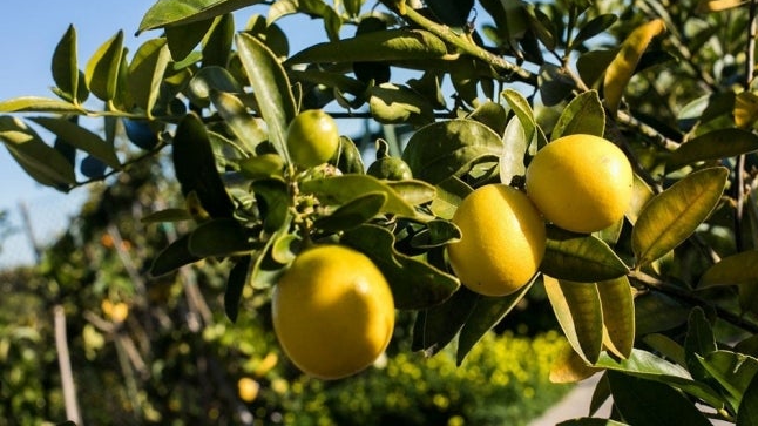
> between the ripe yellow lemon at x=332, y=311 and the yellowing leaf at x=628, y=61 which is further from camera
yellowing leaf
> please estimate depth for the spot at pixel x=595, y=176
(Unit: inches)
22.6
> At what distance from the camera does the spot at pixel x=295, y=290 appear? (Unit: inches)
20.7
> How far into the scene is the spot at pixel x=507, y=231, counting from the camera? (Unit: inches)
22.4
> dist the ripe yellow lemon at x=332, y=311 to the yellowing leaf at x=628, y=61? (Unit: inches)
12.7
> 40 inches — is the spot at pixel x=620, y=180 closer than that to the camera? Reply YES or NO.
YES
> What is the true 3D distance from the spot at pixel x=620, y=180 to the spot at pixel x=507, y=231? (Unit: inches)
2.5
